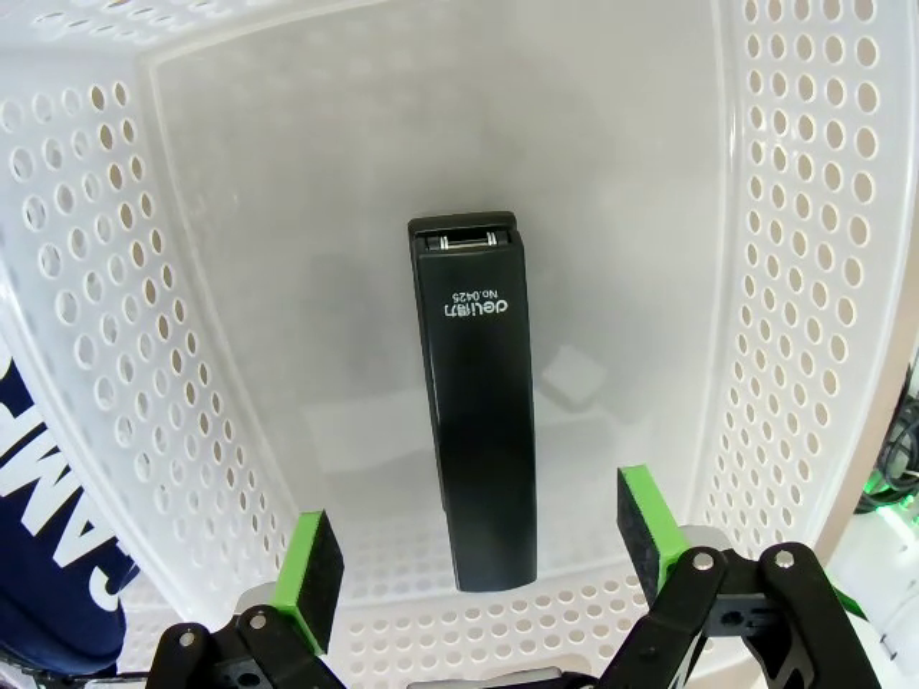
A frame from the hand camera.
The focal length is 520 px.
Depth-wise, which is further back, the small white label or the black stapler? Answer: small white label
Can the hand, opened 0.44 inches, get around the black stapler? Answer: nope
Between the small white label at (579, 383) and the black stapler at (474, 431), what's the distance in inches? Digits only. Answer: 2.6
